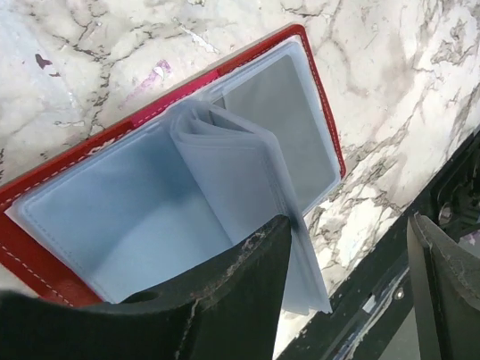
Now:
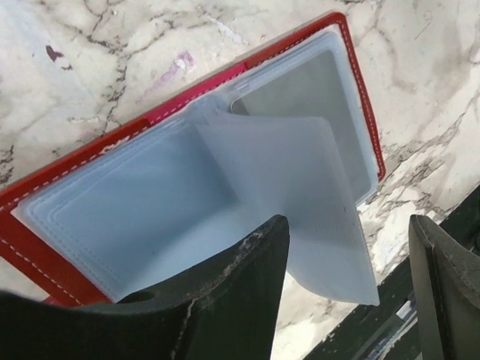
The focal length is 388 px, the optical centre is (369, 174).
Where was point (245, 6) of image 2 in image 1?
[216, 19]
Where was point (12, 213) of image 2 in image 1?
[6, 212]
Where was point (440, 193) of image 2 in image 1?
[395, 190]
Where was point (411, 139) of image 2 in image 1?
[367, 140]
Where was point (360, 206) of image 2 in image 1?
[324, 204]
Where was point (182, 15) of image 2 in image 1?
[160, 27]
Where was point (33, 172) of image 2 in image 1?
[24, 174]
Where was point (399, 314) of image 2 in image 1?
[365, 309]
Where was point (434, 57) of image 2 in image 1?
[383, 65]
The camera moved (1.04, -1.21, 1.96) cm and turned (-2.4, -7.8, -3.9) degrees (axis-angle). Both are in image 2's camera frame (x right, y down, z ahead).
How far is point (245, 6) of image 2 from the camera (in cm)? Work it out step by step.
In image 1: (216, 19)
Lens distortion: small
Without the rotation = (216, 19) rotated by (2.4, 7.8, 3.9) degrees = (283, -1)
Disparity in x = 283 - 245 = 38 px
Pixels from centre = 283 - 369 = -86 px
Depth = (focal length * move right - pixels from centre * move ahead) / disparity = (388 * 1.04 - (-86) * 1.96) / 38 = (403.52 - (-168.56)) / 38 = 572.08 / 38 = 15.1 cm
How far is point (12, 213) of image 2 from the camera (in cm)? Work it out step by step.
In image 1: (6, 212)
Lens distortion: too large to triangulate
Depth ≈ 11.8 cm
